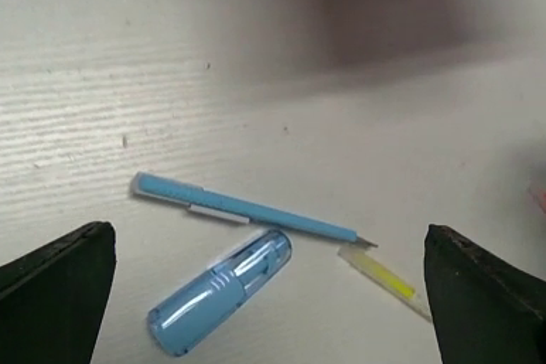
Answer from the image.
Need the left-right offset of the short blue marker @ (215, 293) wrt the fingertips.
31 mm to the left

tool tip to the thin blue pen @ (247, 209), distance please
144 mm

How much more must the gripper move forward for its fingers to be level with the yellow-green pen @ (385, 282)?
81 mm

